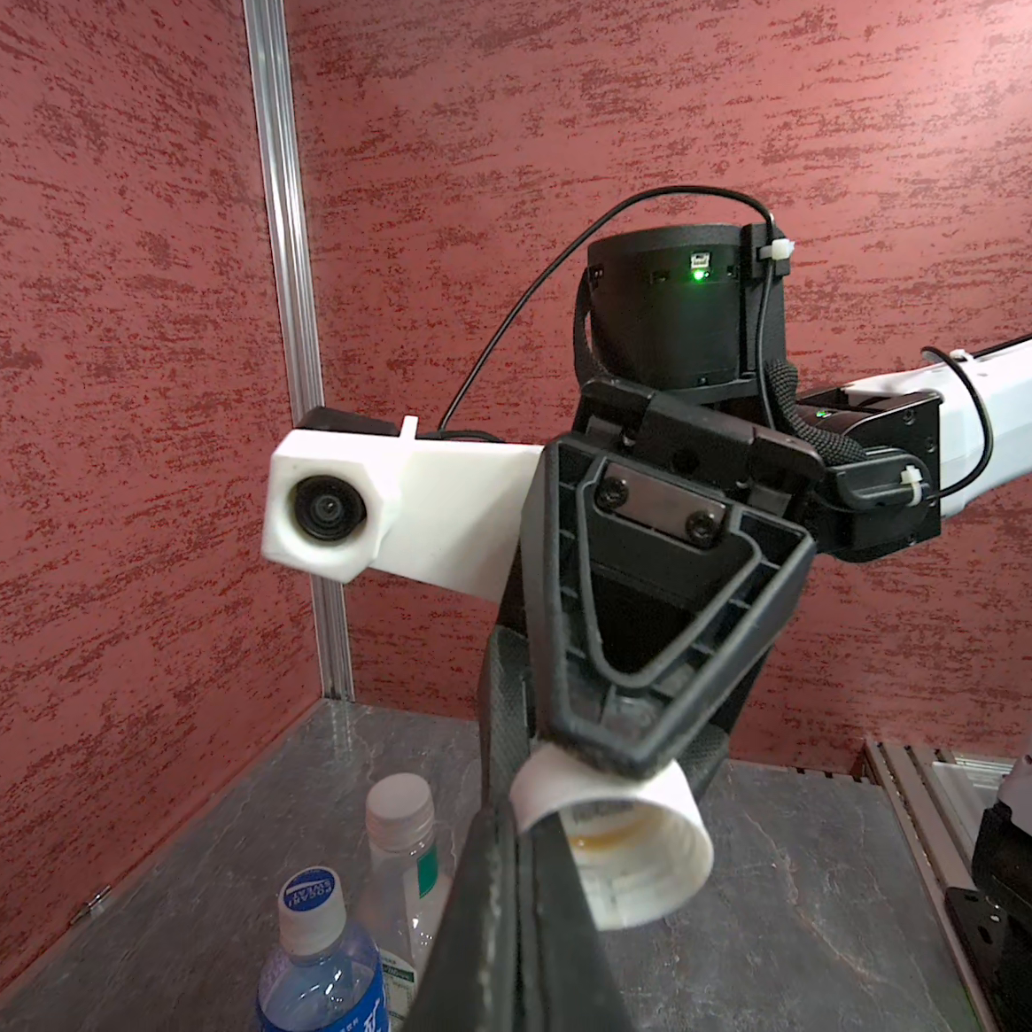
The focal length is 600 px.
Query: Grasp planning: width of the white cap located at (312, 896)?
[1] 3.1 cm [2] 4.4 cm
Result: 1
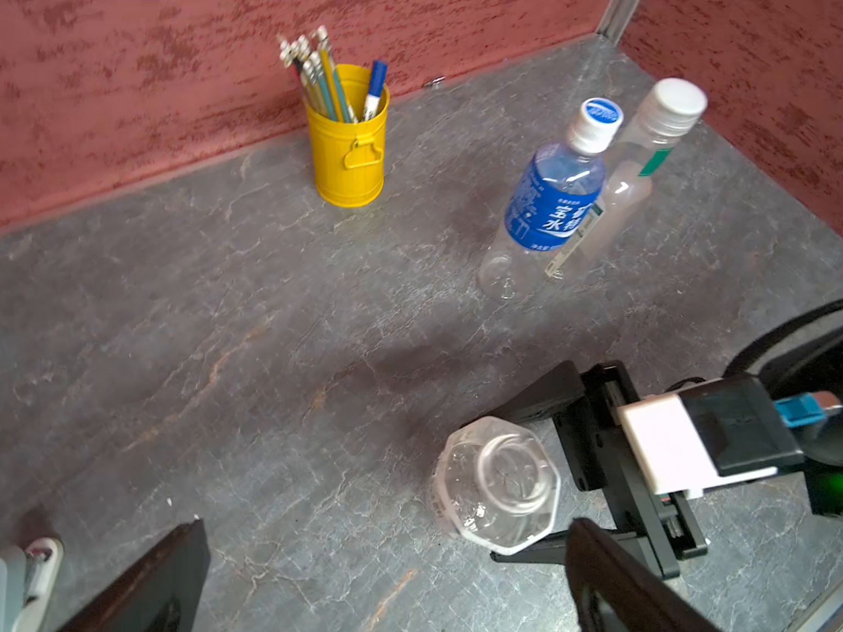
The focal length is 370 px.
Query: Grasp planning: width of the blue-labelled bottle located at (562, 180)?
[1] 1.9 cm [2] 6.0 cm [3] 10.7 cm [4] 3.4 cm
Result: 2
